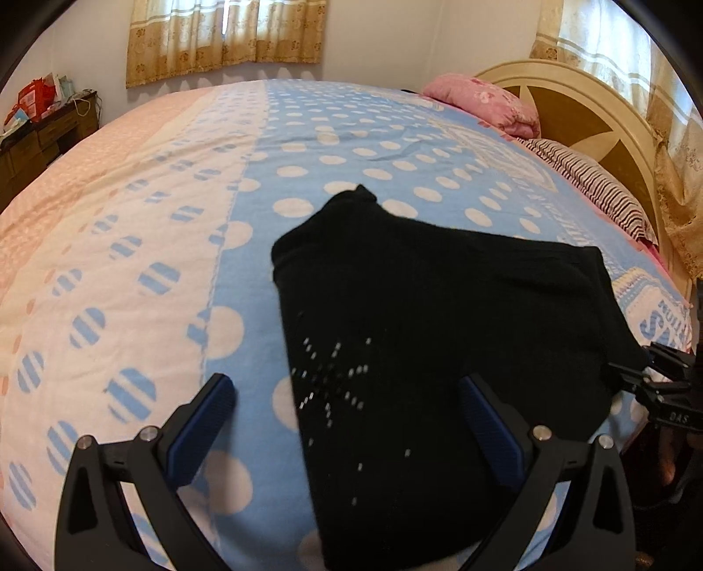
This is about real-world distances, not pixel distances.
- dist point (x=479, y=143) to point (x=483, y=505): 680mm
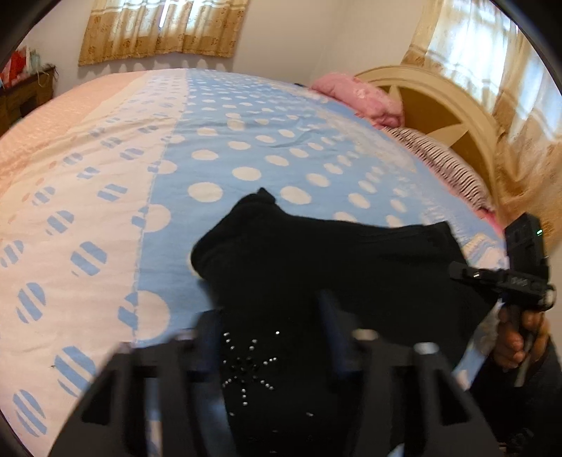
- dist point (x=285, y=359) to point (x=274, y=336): 13mm
